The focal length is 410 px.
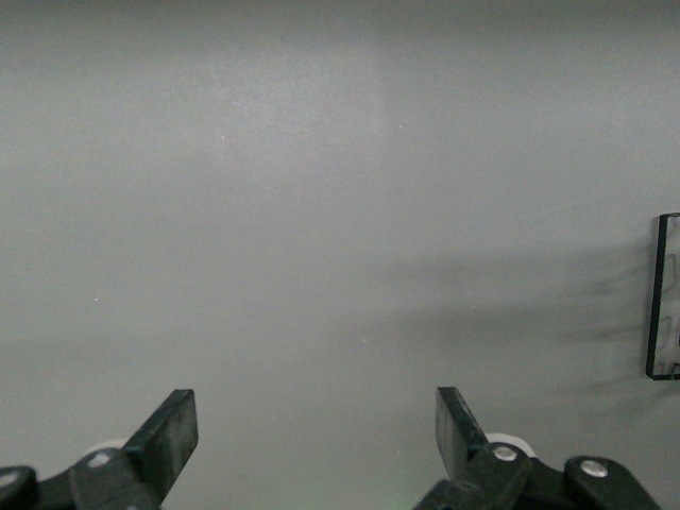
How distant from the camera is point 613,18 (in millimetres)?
474

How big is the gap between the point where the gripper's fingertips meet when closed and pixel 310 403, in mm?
471

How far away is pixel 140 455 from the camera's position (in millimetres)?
114

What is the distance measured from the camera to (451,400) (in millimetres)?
137

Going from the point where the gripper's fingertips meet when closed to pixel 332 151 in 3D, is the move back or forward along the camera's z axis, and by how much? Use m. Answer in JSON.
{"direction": "forward", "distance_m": 0.364}

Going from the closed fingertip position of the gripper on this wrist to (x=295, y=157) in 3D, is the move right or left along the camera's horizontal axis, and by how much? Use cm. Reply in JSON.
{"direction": "left", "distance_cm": 5.1}

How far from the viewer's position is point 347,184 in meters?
0.54

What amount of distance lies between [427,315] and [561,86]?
330 mm

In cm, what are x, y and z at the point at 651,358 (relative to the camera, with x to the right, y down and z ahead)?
(42.0, 13.5, 55.6)

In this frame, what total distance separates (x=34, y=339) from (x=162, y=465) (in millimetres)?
645

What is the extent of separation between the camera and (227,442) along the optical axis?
633mm

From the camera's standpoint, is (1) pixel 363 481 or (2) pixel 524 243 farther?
(1) pixel 363 481

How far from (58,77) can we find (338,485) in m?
0.70

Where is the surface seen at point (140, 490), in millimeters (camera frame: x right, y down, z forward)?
(-43, 49, 87)

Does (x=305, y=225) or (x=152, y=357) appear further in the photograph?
(x=152, y=357)

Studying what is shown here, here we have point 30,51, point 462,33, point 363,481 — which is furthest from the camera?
point 363,481

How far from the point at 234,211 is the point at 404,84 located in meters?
0.27

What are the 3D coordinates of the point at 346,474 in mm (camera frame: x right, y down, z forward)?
(5, 331, 631)

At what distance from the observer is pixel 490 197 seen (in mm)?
528

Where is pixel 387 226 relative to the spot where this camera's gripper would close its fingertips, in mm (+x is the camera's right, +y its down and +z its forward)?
(68, -105, 380)

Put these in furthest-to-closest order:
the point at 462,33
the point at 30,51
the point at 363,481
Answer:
the point at 363,481, the point at 30,51, the point at 462,33

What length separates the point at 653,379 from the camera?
563 millimetres

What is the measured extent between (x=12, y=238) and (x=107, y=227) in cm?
14.6

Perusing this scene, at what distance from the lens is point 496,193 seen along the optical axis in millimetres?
526

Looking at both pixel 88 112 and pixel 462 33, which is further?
pixel 88 112

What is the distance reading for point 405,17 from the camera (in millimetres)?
488

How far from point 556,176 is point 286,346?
16.77 inches
